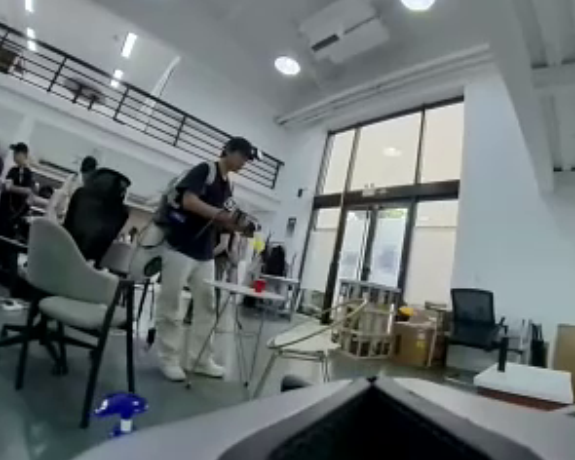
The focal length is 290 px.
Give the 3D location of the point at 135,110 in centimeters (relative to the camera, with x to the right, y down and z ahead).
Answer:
(-291.8, -220.1, 533.1)

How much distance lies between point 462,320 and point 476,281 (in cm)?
95.2

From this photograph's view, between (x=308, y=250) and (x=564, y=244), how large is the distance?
469.1cm

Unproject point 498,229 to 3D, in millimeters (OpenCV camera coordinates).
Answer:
(2682, -23, 3158)

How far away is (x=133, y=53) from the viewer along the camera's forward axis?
6021 mm

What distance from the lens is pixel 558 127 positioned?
2021mm

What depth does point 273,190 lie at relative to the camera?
713.4 cm

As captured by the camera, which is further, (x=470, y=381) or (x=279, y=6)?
(x=279, y=6)

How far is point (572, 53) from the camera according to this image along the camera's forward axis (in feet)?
4.195

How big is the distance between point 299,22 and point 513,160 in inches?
187.10

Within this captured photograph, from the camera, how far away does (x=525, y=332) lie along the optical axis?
2.289m

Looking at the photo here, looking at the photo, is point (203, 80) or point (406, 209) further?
point (203, 80)

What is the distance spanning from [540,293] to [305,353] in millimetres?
3120

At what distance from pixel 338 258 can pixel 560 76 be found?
15.080 ft

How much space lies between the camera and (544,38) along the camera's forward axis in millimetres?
1304

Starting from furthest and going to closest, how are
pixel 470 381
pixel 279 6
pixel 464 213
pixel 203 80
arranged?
pixel 203 80
pixel 279 6
pixel 464 213
pixel 470 381

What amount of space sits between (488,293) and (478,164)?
2.225 meters

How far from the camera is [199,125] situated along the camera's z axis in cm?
614.3

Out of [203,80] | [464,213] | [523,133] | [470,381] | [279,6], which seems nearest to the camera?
[523,133]

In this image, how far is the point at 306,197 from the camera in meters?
6.377

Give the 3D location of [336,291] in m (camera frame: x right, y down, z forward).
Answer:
(0.881, 1.155, 5.405)

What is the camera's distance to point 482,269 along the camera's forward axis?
319.7 centimetres

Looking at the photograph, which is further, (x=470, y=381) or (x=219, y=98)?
(x=219, y=98)
